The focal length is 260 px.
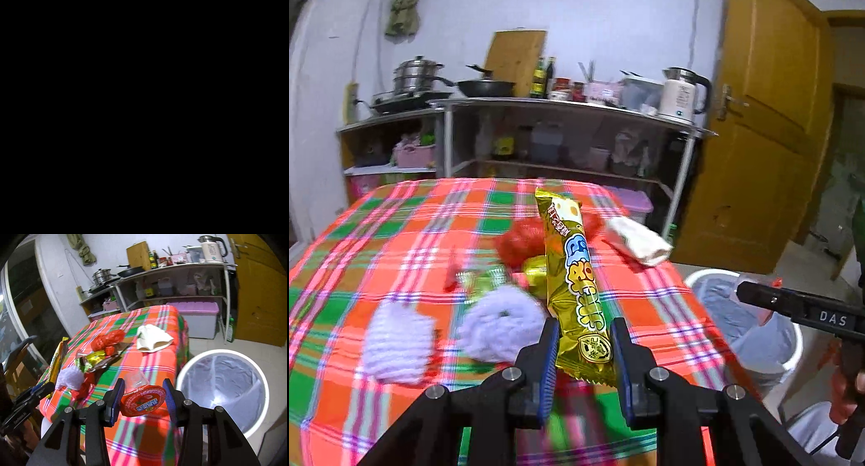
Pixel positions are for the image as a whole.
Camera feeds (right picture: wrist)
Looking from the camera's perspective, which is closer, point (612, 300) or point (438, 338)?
point (438, 338)

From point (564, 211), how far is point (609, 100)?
105.6 cm

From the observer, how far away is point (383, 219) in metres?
0.361

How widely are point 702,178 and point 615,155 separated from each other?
451mm

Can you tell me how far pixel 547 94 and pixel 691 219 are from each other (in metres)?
0.985

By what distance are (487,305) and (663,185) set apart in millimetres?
1210

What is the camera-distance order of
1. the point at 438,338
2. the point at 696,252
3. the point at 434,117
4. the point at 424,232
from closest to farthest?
the point at 438,338 → the point at 424,232 → the point at 434,117 → the point at 696,252

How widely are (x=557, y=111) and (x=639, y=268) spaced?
114.3cm

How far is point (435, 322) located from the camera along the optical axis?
205mm

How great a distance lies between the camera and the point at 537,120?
122.7cm

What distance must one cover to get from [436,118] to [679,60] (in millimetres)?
1277

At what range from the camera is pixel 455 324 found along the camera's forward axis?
20.7 cm

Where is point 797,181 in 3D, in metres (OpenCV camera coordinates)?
(1.269, -0.344, 1.050)

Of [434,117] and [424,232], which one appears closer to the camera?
[424,232]

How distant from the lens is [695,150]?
114.8 centimetres

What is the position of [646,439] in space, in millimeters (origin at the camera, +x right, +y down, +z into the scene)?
(48, 143, 130)

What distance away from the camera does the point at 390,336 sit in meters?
0.134

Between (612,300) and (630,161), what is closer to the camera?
(612,300)

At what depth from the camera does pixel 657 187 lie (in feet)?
4.392

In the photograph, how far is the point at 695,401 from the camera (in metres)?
0.057

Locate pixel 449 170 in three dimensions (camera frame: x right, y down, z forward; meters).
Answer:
(-0.564, -0.288, 1.008)

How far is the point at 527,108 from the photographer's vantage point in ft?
3.910

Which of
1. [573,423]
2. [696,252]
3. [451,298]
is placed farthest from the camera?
[696,252]
